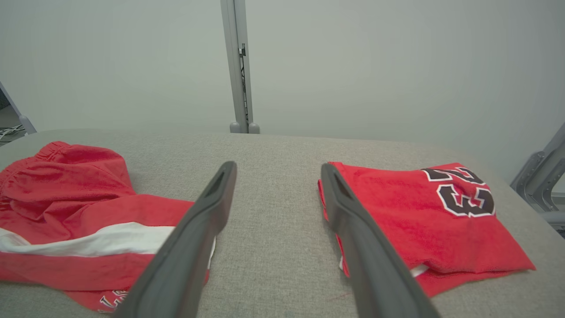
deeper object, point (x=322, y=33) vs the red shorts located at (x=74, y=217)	point (x=322, y=33)
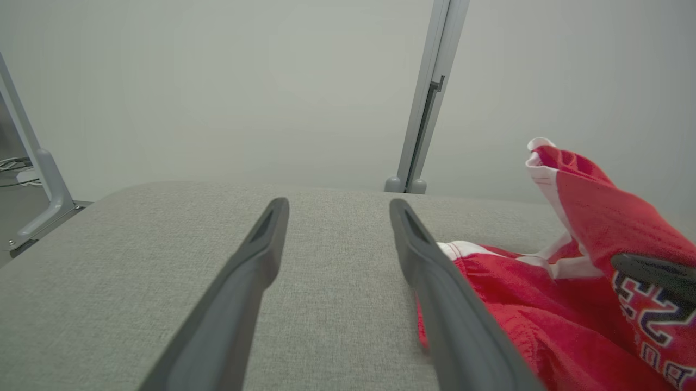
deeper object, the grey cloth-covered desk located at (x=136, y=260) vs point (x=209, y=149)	point (x=209, y=149)
